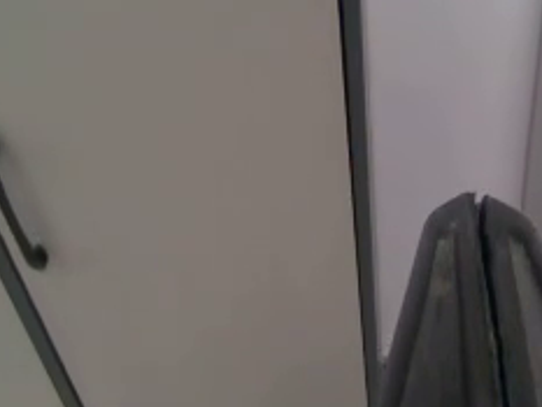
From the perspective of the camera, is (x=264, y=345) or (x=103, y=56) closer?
(x=103, y=56)

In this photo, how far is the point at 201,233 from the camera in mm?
559

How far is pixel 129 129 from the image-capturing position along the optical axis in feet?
1.681

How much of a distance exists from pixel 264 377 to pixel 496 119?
15.40 inches

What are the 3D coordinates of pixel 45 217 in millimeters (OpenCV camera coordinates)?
(-152, 11, 568)

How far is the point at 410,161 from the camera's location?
877mm

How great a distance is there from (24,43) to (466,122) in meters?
0.498

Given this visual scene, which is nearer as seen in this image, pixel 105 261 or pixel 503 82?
pixel 105 261

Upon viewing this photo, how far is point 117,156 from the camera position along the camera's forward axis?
0.527m

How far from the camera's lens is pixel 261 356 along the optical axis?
64.1 cm

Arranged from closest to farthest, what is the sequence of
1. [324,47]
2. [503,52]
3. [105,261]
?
[324,47], [105,261], [503,52]

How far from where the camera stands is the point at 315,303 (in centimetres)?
59.2

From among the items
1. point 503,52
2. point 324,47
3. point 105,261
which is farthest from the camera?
point 503,52

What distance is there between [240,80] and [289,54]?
0.036 metres

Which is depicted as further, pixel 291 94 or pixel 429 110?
pixel 429 110

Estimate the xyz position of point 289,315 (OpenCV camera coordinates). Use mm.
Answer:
(15, 88, 603)

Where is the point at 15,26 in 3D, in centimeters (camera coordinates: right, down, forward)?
(-14.2, -9.9, 48.0)

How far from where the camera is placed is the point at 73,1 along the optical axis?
46.3cm

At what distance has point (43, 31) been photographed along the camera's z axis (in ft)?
1.568

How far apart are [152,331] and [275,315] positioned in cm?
10.1

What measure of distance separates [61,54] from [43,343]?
266 millimetres

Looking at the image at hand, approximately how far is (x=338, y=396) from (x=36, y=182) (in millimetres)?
302

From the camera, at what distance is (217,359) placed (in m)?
0.646
